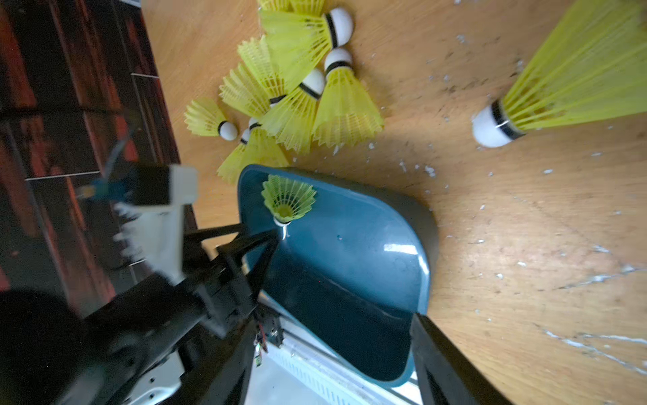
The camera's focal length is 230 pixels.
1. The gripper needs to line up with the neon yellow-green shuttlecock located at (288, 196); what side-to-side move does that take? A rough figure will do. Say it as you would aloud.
left five centimetres
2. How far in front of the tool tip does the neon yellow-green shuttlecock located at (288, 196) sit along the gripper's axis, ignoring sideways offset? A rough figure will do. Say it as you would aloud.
nineteen centimetres
